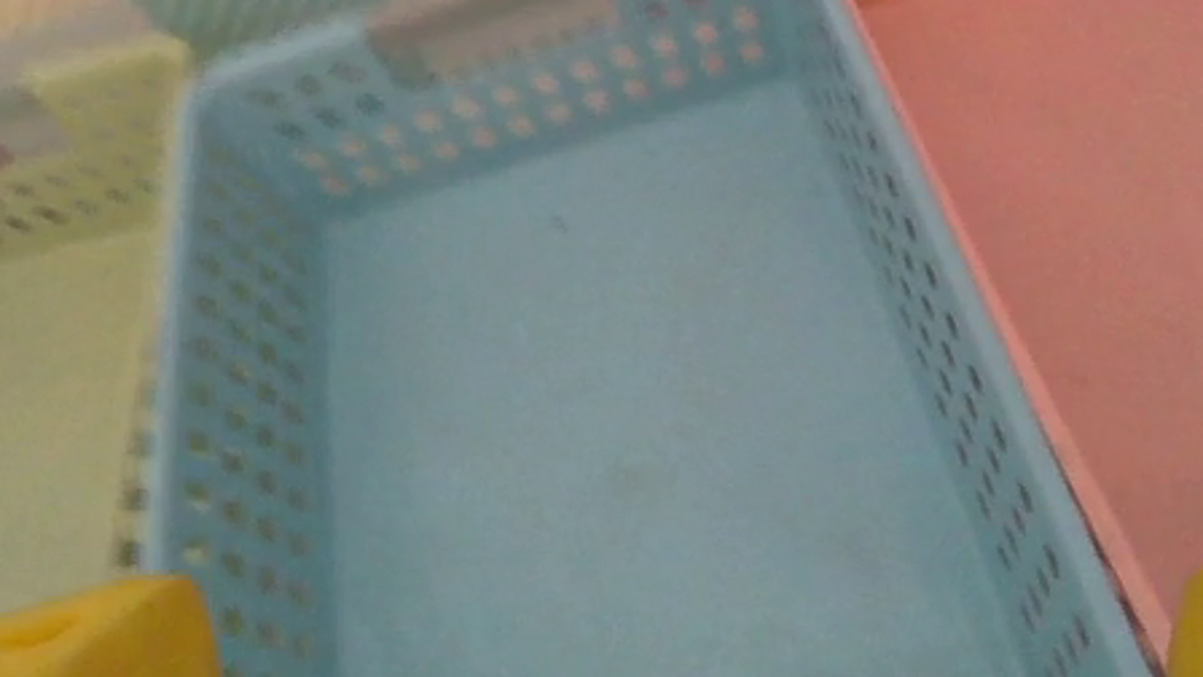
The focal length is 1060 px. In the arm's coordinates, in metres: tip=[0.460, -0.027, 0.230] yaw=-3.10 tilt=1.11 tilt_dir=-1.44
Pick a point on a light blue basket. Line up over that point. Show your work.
Light blue basket: at (567, 347)
Spot straight below the gripper: below the image
Gap right in the image ~ -0.077 m
Gap up in the image ~ 0.153 m
Image right, in the arm's axes = (cos(yaw), sin(yaw)) = (cos(-3.10), sin(-3.10)) = (-0.999, -0.042)
Image up, in the arm's axes = (-sin(yaw), cos(yaw)) = (0.042, -0.999)
Move = gap right * image right + gap up * image up = -0.077 * (-0.999, -0.042) + 0.153 * (0.042, -0.999) = (0.083, -0.150) m
Goal = tip + move = (0.460, -0.027) + (0.083, -0.150) = (0.543, -0.177) m
Length of the move = sqrt(0.083**2 + (-0.150)**2) = 0.171 m
Already lined up (within 0.02 m)? 0.171 >= 0.02, so no
